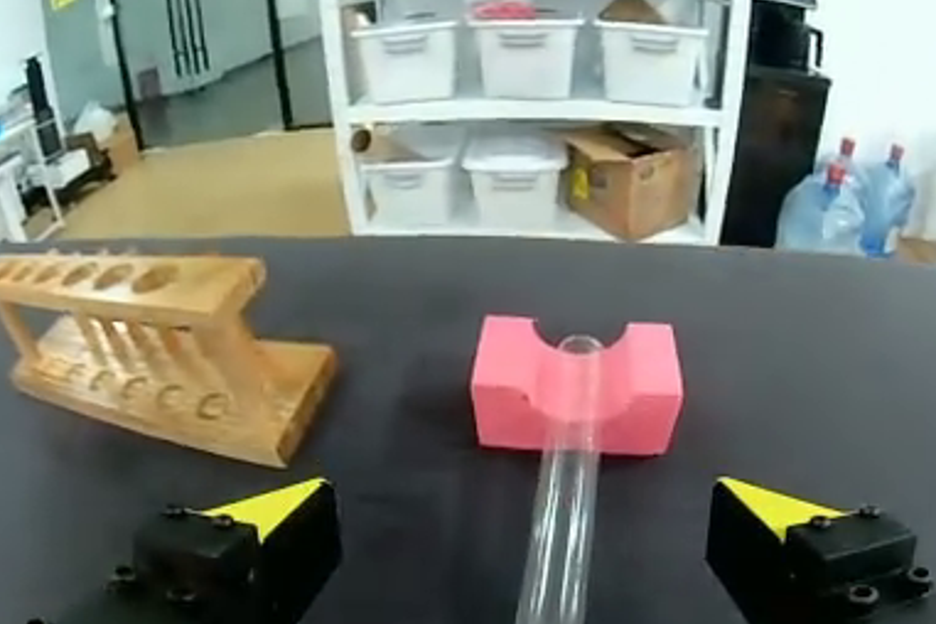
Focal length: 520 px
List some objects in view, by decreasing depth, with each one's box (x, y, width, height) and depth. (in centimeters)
1. cardboard box: [103, 113, 39, 64]; 267.6 cm
2. white plastic bin: [361, 125, 103, 106]; 153.7 cm
3. white plastic bin: [462, 133, 105, 100]; 147.7 cm
4. cardboard box: [563, 125, 137, 116]; 143.0 cm
5. white plastic bin: [351, 20, 106, 83]; 128.1 cm
6. white plastic bin: [472, 17, 110, 81]; 125.8 cm
7. white plastic bin: [597, 22, 111, 84]; 124.3 cm
8. pink block: [472, 314, 211, 143]; 19.8 cm

